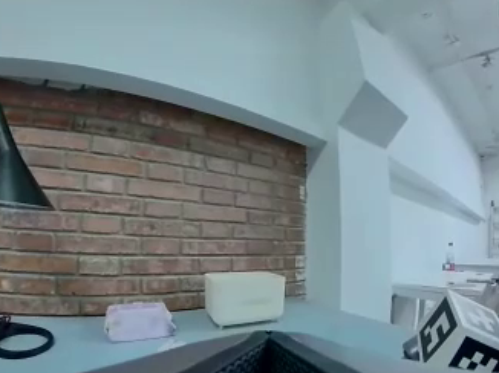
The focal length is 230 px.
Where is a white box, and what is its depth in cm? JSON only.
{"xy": [248, 297], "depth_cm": 57.1}
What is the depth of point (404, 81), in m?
1.628
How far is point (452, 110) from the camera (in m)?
2.642
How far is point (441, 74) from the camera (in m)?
2.179
